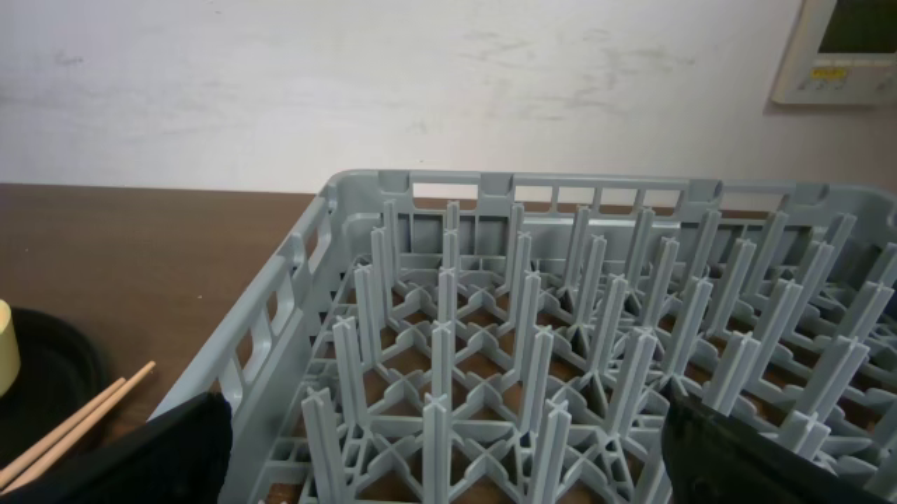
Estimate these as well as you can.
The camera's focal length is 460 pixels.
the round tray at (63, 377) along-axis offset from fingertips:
0.181 meters
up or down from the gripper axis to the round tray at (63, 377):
down
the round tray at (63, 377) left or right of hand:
left
